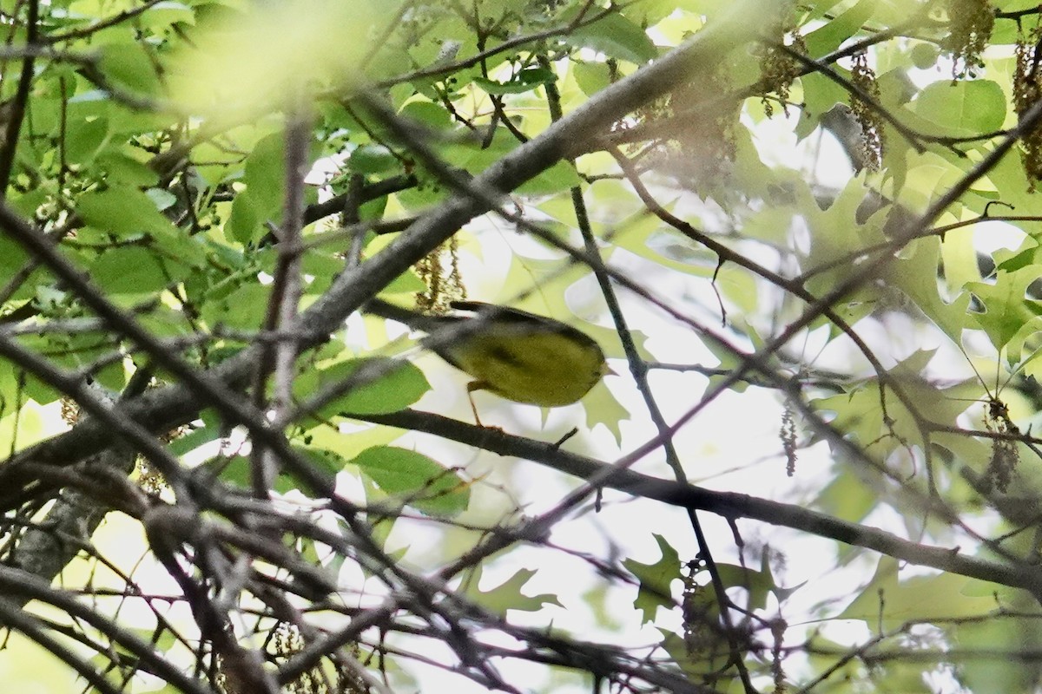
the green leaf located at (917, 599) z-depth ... 773mm.
